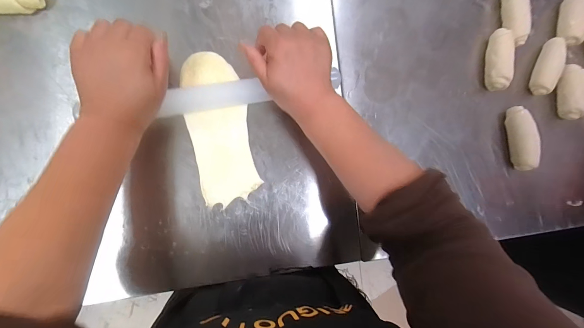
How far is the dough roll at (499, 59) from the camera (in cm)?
43.2
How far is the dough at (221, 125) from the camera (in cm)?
36.7
